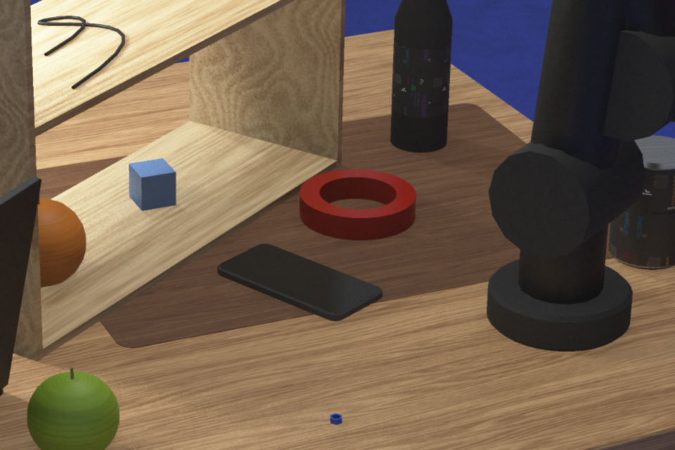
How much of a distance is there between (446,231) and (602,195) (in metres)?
0.293

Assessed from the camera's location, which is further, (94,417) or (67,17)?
(67,17)

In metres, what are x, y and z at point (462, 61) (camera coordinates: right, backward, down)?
(0.263, -4.972, -0.344)

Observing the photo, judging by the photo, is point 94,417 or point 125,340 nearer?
point 94,417

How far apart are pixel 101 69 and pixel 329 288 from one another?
0.292 metres

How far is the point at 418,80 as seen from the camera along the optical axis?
2.430 metres

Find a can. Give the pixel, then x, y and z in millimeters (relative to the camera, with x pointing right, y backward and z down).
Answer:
(650, 213), at (292, -2200, -11)

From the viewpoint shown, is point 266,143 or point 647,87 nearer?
point 647,87

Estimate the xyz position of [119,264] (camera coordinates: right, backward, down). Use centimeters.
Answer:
(-20.3, -219.6, 3.7)

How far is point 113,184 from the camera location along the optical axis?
2.357m

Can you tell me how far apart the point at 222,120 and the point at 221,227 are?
0.784ft

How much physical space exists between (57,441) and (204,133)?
67.6cm

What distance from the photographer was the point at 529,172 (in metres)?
2.030

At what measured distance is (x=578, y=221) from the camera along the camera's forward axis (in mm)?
2020

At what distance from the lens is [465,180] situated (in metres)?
2.405

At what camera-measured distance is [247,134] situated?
247.2 cm

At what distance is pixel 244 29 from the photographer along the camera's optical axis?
2425 mm

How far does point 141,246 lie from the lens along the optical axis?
2231 millimetres
